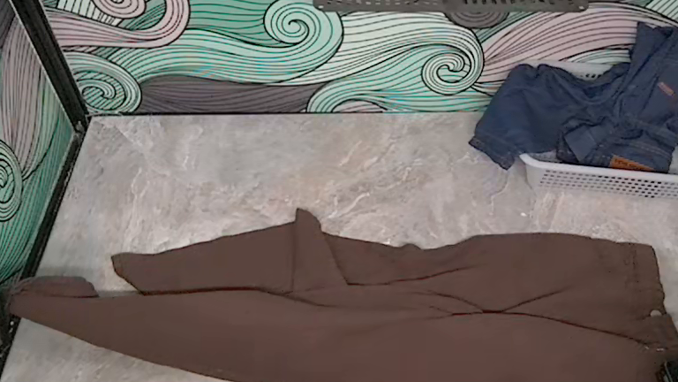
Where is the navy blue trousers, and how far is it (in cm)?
(629, 115), 116.1 cm
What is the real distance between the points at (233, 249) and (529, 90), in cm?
59.4
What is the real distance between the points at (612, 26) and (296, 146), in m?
0.611
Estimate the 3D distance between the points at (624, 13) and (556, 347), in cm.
59.9
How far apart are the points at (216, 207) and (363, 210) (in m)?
0.254
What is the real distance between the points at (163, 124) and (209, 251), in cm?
32.5
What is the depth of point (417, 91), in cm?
125.4
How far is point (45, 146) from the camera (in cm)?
116.1
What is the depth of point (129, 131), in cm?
123.0
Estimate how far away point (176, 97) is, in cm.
126.3
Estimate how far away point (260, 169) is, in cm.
116.8
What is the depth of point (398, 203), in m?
1.119
